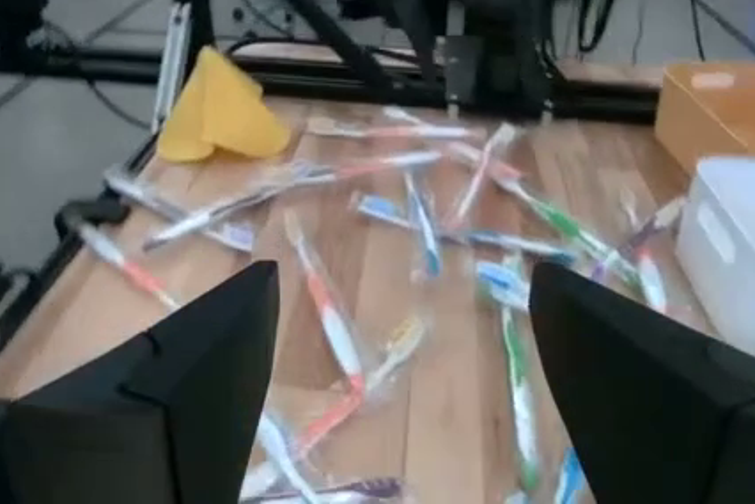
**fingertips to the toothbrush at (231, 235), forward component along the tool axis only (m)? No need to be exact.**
0.34 m

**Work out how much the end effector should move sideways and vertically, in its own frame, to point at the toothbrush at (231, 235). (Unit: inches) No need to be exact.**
left 4 in / down 6 in

